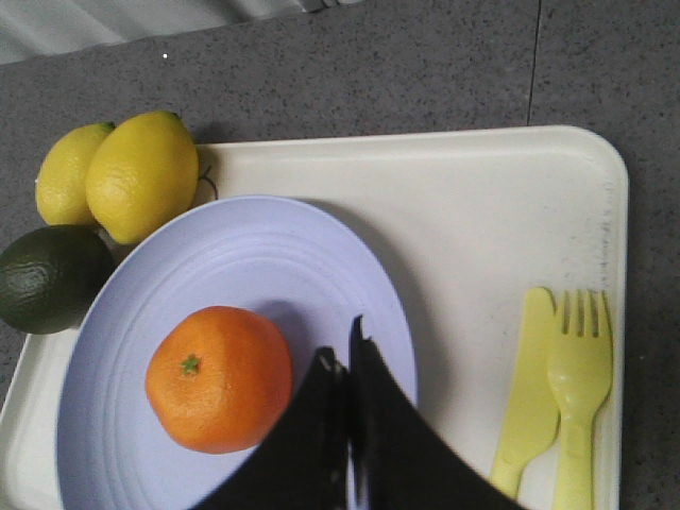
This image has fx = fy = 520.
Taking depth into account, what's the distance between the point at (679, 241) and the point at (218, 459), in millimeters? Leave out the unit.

256

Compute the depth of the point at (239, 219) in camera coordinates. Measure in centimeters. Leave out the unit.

32.8

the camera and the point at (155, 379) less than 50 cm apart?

yes

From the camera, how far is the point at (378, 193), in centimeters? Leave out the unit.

30.4

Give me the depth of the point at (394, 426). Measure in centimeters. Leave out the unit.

8.0

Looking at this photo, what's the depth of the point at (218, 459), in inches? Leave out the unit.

11.5

